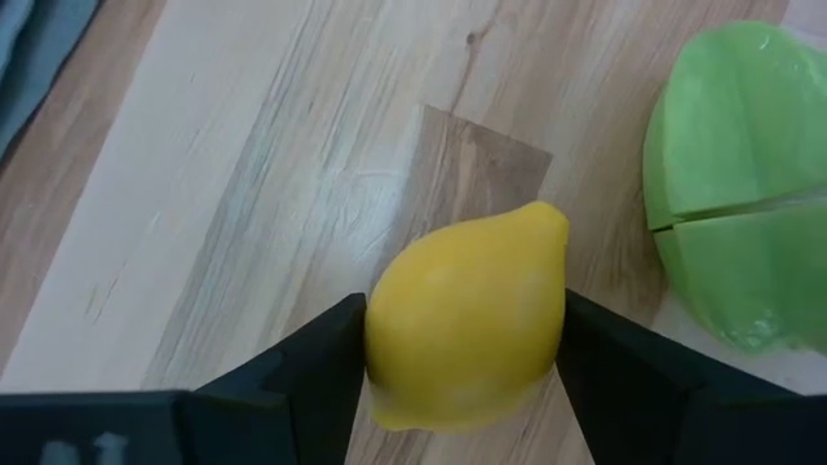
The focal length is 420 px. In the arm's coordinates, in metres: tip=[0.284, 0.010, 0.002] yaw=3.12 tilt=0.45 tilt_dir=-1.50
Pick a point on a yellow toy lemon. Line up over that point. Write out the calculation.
Yellow toy lemon: at (463, 320)
Where the gripper would land: (456, 309)
Offset right in the picture ≈ 0.000 m
Offset up in the picture ≈ 0.000 m
Picture right, in the arm's axes = (cos(yaw), sin(yaw)) = (cos(3.12), sin(3.12)) = (-1.000, 0.022)
Picture up, in the arm's axes = (-sin(yaw), cos(yaw)) = (-0.022, -1.000)
Move = offset right * picture right + offset up * picture up = 0.000 * (-1.000, 0.022) + 0.000 * (-0.022, -1.000) = (0.000, 0.000) m
Target = tip + move = (0.284, 0.010) + (0.000, 0.000) = (0.284, 0.010) m
Distance to move = sqrt(0.000^2 + 0.000^2) = 0.000 m
Lined up before the move (within 0.02 m)? 0.000 < 0.02, so yes
